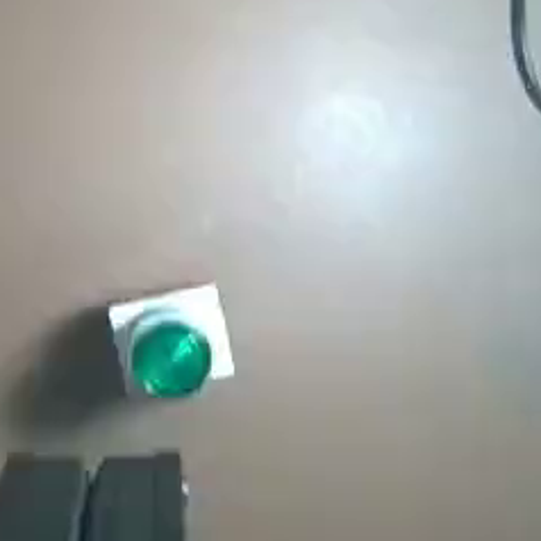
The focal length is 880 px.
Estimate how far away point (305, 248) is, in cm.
33.6
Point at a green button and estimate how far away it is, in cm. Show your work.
Location: (171, 358)
Edges: (130, 358), (210, 358)
Apparent size = 210 − 130 = 80 px
Physical size ≈ 2.3 cm
Distance from the camera = focal length × physical size ÷ apparent size = 880 × 2.3 ÷ 80 = 25.3 cm
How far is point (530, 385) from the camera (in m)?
0.34
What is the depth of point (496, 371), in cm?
33.8
